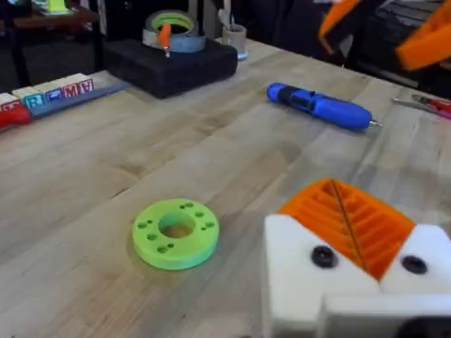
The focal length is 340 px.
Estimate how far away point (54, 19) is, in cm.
130.4
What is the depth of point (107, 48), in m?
0.657
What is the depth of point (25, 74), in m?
0.738
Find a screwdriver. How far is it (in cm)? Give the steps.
Position in the image: (321, 106)
Opposite edges: (268, 86), (371, 124)
Span in pixels = sqrt((371 - 268)**2 + (124 - 86)**2) = 110 px
Actual span ~ 20.8 cm
Depth = focal length * actual span / span in pixels = 340 * 20.8 / 110 = 64.3 cm
